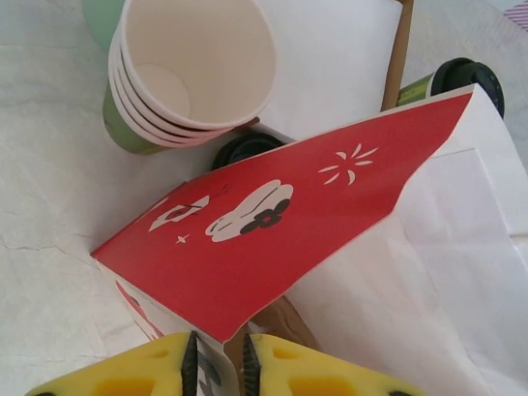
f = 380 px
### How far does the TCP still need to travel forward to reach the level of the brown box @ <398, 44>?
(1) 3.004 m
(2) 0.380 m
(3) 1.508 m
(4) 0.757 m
2

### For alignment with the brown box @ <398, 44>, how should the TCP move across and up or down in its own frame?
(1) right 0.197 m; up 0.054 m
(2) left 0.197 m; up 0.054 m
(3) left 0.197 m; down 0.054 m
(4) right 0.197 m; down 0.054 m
1

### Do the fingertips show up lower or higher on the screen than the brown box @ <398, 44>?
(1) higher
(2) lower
2

